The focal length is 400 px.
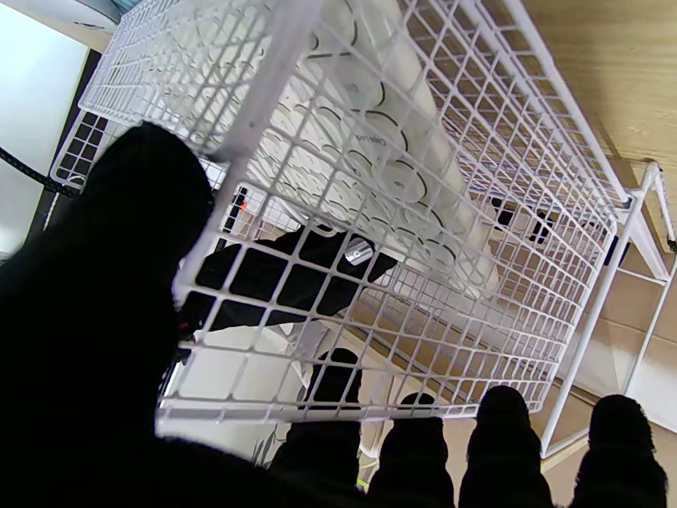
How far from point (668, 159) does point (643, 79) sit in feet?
0.226

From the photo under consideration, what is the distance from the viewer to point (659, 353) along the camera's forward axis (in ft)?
1.129

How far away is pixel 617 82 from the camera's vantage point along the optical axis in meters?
0.141

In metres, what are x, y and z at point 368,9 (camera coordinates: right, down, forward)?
(0.008, -0.064, 0.104)

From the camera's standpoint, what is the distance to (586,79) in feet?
0.489

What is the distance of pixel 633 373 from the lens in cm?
35.3

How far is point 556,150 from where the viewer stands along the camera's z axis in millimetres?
183

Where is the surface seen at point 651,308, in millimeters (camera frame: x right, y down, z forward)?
(297, 52, 351)

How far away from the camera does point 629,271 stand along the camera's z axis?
0.365 meters

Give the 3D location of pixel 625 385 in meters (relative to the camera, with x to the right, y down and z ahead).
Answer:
(0.274, 0.126, 0.355)

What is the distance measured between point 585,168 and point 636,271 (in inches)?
9.54

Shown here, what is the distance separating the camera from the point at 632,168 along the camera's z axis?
202mm

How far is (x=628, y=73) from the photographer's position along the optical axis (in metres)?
0.133

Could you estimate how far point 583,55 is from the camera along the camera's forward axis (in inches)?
5.38

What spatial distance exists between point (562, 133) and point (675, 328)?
29.2cm

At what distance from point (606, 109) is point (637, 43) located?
1.88 inches
